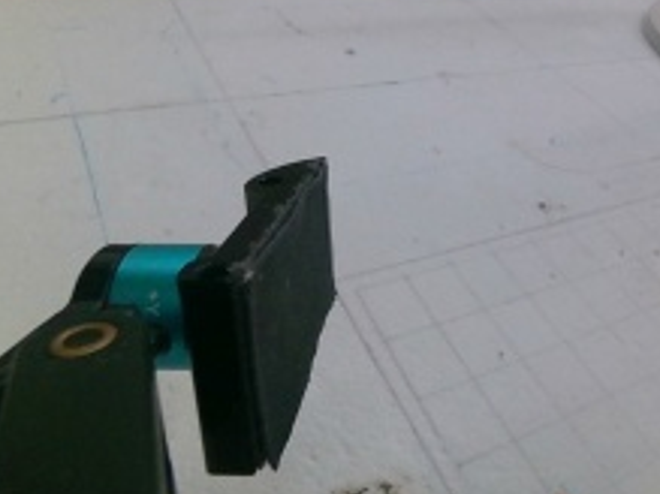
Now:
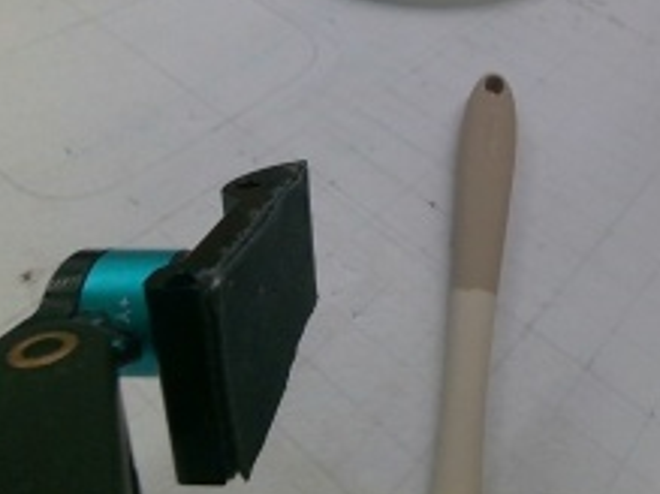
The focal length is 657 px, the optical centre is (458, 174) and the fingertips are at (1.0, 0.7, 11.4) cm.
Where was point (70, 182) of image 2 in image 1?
[558, 159]
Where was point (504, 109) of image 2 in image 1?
out of view
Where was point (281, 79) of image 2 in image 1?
out of view
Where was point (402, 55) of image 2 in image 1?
out of view
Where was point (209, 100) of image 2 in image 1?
[644, 140]
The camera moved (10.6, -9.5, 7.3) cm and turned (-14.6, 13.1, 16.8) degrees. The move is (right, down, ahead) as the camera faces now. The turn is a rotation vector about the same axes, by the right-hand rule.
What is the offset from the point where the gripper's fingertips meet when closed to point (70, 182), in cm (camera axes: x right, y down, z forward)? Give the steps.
Match in image 1: (558, 159)
Lens distortion: small
With the camera's turn undone = (558, 159) rotated by (14.6, -13.1, -16.8) degrees = (375, -18)
Disparity in x = 375 - 70 = 305 px
Pixels from centre = 375 - 458 = -83 px
Depth = (focal length · move right - pixels from centre · move ahead) / disparity = (657 · 10.6 - (-83) · 7.3) / 305 = (6964.2 - (-605.9)) / 305 = 7570.1 / 305 = 24.8 cm
Right of the camera ≈ -14.8 cm
Down from the camera ≈ 0.3 cm
From the fingertips = (right, down, depth) - fingertips = (-14.8, 0.3, 24.8) - (1.0, 0.7, 11.4) = (-15.8, -0.4, 13.4) cm
Is that point where the fingertips would close? no
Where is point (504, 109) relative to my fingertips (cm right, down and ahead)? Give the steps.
Match in image 1: out of view, so can't triangulate
Depth ≈ 28.1 cm
Right of the camera = (x - centre x) · depth / focal length = (504 - 458) · 28.1 / 657 = 2.0 cm
Down from the camera = (y - centre y) · depth / focal length = (109 - 174) · 28.1 / 657 = -2.8 cm
From the fingertips = (right, down, depth) - fingertips = (2.0, -2.8, 28.1) - (1.0, 0.7, 11.4) = (1.0, -3.5, 16.7) cm
Is that point where the fingertips would close? no
